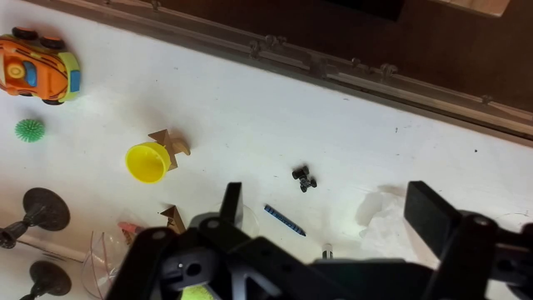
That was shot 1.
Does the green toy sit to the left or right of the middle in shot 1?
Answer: left
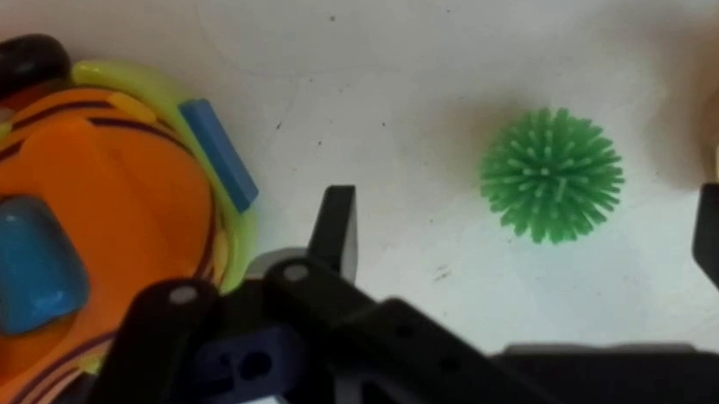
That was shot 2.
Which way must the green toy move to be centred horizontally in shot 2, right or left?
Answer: left
